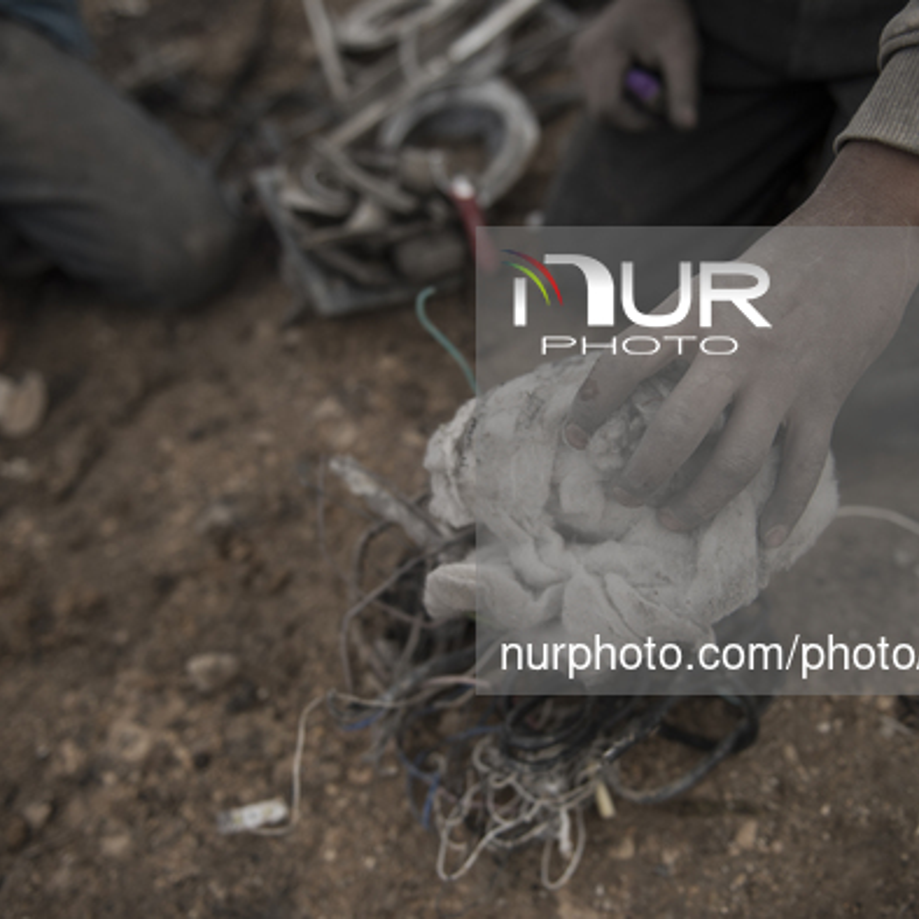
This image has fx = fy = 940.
Along the viewing direction, how far away is the white dusty cloth bundle at (x=584, y=528) (mm)? Tell me briefly. Answer: 406 millimeters, roughly.
Verify: the bundle of wire at (x=507, y=733) has smaller depth from the camera than pixel (x=812, y=302). (yes/no) Answer: No
Tell me how far it is between the bundle of wire at (x=507, y=733) and the white dusty cloth bundle at (x=584, y=528). In mm, please. Answer in a sentence. Answer: The distance is about 114 millimeters.
